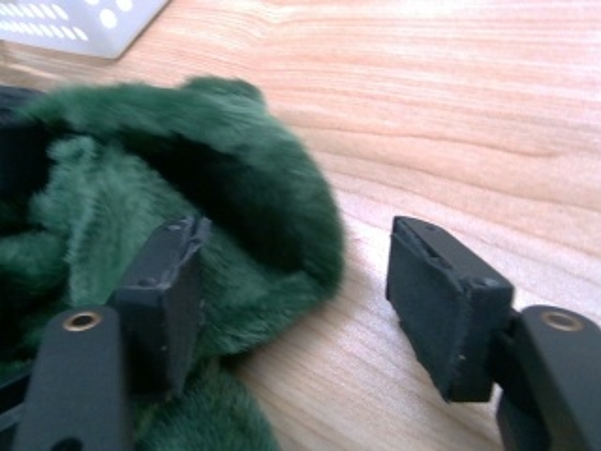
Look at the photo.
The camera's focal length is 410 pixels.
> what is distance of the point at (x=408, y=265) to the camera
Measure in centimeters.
8.9 cm.
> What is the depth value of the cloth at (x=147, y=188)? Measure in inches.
3.8 in.
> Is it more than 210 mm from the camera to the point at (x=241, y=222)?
Nope.
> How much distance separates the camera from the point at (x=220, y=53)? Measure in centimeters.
21.3 cm.
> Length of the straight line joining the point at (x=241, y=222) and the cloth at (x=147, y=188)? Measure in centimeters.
2.8 cm.
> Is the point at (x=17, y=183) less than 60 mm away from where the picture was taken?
Nope.
